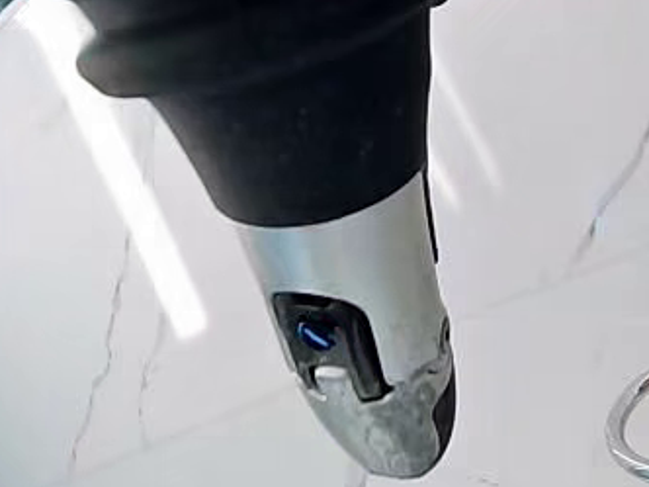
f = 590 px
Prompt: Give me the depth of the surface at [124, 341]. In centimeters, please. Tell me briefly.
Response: About 98.1 cm.

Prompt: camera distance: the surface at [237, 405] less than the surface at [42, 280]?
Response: yes

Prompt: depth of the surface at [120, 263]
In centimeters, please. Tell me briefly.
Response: 95.5 cm.

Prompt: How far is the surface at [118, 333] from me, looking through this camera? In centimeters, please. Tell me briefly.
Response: Looks like 98.5 cm.

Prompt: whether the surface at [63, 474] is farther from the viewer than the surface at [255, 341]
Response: yes

